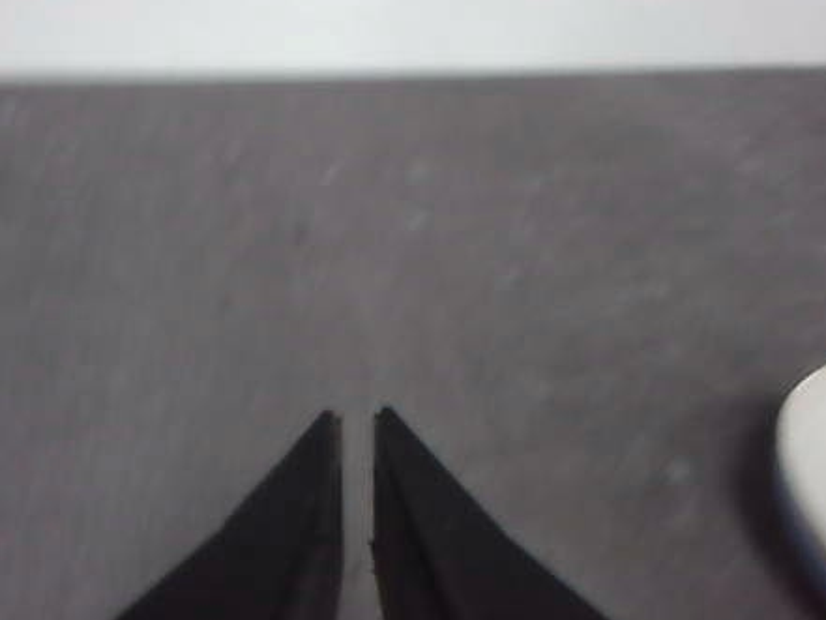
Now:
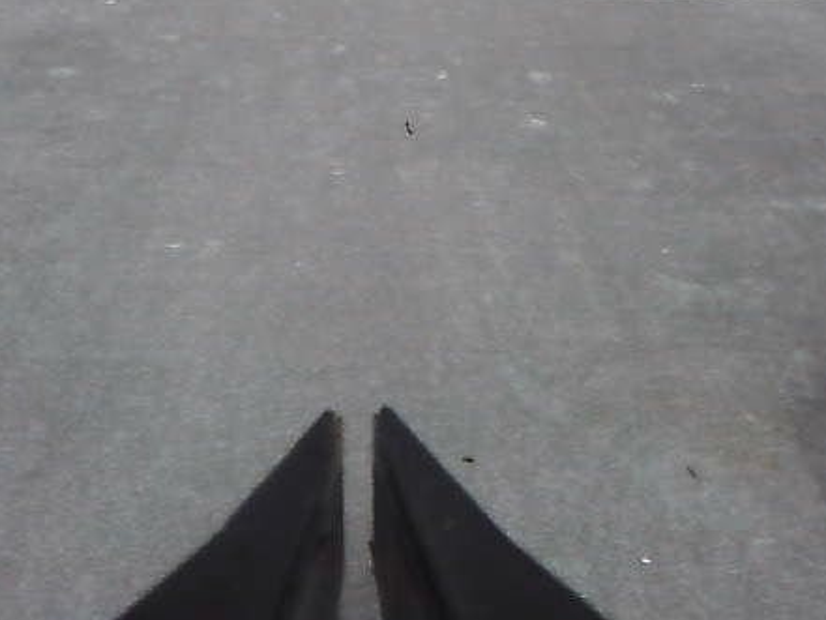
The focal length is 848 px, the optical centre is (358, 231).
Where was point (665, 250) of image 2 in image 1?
[528, 344]
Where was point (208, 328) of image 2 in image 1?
[123, 462]
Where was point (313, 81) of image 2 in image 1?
[210, 190]
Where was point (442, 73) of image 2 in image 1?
[330, 175]
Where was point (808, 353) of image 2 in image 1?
[645, 436]
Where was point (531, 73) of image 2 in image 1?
[409, 170]
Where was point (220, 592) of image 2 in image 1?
on the gripper
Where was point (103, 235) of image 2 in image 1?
[18, 372]
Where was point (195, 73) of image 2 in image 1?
[97, 189]
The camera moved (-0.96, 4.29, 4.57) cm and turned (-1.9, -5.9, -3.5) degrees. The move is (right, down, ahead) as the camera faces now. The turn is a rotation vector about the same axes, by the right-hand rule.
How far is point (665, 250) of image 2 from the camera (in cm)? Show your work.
Match in image 1: (528, 344)
Lens distortion: small
Without the rotation = (528, 344) rotated by (1.9, 5.9, 3.5) degrees = (614, 331)
Disparity in y = 331 - 250 = 81 px
Pixels from centre = 331 - 231 = 100 px
Depth = (focal length · move down - pixels from centre · move ahead) / disparity = (848 · 4.29 - 100 · 4.57) / 81 = (3637.92 - 457) / 81 = 3180.92 / 81 = 39.3 cm
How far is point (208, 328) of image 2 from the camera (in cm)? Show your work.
Match in image 1: (123, 462)
Lens distortion: small
Without the rotation = (123, 462) rotated by (1.9, 5.9, 3.5) degrees = (204, 415)
Disparity in y = 415 - 328 = 87 px
Pixels from centre = 415 - 231 = 184 px
Depth = (focal length · move down - pixels from centre · move ahead) / disparity = (848 · 4.29 - 184 · 4.57) / 87 = (3637.92 - 840.88) / 87 = 2797.04 / 87 = 32.1 cm
